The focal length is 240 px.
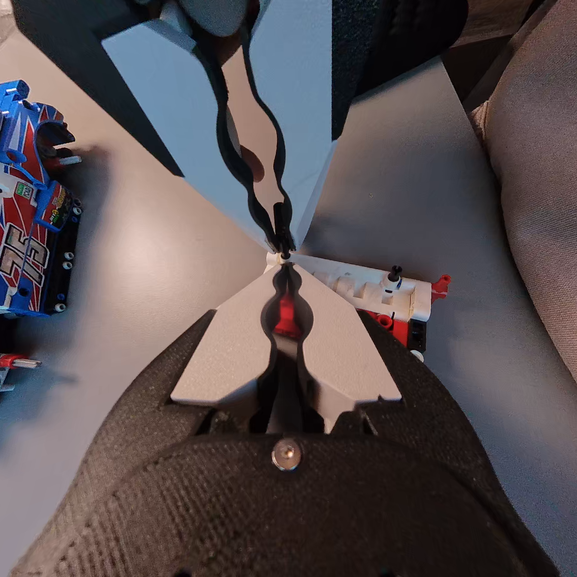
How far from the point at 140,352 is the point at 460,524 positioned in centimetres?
16.9

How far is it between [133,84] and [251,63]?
36 mm

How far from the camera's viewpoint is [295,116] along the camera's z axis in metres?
0.085

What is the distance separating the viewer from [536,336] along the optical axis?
132 mm

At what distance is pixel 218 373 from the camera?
7.1cm

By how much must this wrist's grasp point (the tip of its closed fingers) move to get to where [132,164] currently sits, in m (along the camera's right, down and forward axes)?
(-0.135, -0.092, 0.056)

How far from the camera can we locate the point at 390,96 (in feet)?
0.651

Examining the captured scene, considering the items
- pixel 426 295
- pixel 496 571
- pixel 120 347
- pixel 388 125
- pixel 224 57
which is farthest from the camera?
pixel 388 125

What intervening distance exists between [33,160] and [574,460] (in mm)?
359

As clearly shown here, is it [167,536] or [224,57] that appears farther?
[224,57]

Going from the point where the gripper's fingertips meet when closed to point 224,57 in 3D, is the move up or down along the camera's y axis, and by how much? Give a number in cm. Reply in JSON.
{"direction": "up", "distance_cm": 8.6}

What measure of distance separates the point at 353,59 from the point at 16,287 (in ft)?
0.712

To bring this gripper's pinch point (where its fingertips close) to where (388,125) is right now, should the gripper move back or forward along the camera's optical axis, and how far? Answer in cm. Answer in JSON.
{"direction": "forward", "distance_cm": 3.7}

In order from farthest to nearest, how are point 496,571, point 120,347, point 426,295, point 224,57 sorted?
1. point 120,347
2. point 426,295
3. point 224,57
4. point 496,571

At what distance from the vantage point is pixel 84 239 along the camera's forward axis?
18.9cm

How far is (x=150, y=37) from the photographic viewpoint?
2.60 inches

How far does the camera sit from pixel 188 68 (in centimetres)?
7.2

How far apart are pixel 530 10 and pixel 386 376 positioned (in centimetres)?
56.7

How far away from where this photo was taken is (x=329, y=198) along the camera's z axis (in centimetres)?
17.5

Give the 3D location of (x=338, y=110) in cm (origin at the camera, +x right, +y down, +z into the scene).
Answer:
(1.7, -6.2, 8.4)

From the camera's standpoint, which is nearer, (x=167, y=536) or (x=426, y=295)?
(x=167, y=536)

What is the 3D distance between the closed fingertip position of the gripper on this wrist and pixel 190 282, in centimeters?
7.0

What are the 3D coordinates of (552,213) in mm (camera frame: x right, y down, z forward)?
(130, -37, 119)

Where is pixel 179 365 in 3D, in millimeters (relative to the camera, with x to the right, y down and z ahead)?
(-33, 23, 73)

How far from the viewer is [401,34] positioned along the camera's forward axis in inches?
7.50

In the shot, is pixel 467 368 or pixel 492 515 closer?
pixel 492 515

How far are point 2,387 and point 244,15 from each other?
0.747ft
